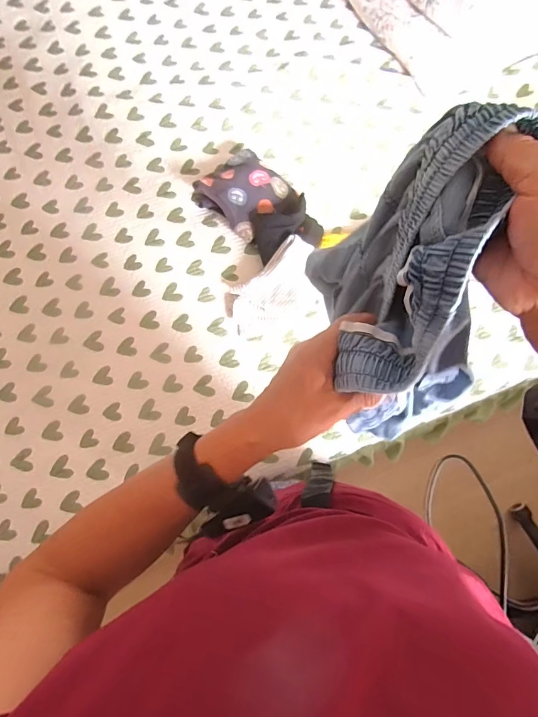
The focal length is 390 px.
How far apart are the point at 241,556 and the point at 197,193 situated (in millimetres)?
984

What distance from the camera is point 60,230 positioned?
3.390 ft

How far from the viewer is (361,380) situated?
0.289 metres

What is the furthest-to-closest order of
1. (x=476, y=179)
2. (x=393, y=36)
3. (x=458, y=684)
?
1. (x=393, y=36)
2. (x=476, y=179)
3. (x=458, y=684)

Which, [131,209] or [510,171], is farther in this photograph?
[131,209]

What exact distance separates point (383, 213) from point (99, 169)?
101.1cm

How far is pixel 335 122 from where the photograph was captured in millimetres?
1107

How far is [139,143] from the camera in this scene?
1.078 meters

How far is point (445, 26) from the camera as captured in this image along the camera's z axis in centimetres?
101.8

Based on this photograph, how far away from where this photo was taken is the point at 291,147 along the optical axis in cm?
109.1

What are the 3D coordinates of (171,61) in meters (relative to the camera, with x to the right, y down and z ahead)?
(-0.284, -0.866, 1.140)

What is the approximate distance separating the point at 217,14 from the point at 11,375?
3.964 feet

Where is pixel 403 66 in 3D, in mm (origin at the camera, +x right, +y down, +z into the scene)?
(378, -824, 1104)

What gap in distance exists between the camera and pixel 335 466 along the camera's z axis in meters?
1.046

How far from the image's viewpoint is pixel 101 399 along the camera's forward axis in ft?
3.073

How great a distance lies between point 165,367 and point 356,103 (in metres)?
0.913

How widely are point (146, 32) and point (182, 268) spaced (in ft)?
2.523

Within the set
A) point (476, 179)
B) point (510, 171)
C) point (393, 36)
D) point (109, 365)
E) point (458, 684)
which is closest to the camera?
point (458, 684)

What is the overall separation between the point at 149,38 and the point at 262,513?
1.404 metres

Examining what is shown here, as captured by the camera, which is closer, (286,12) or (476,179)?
(476,179)

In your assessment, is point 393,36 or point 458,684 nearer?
point 458,684

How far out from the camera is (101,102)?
3.660 feet

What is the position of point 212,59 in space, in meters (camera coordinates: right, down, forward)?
(-0.165, -0.878, 1.152)
